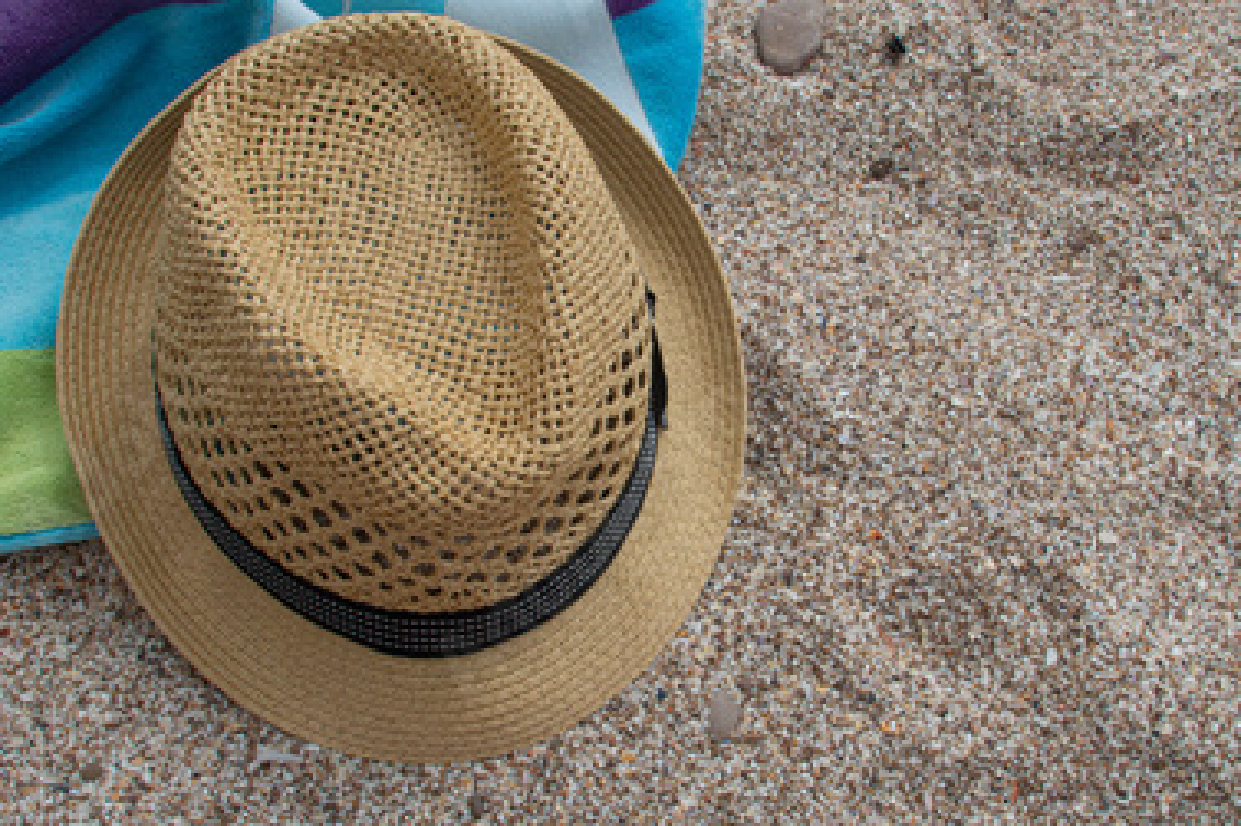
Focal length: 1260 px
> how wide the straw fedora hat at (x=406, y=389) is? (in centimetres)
About 23.8 centimetres.
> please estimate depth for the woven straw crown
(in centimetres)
About 43.2 centimetres from the camera.
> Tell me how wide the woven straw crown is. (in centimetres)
Somewhere near 17.0 centimetres.
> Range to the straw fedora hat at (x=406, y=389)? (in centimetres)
41.5 centimetres from the camera.
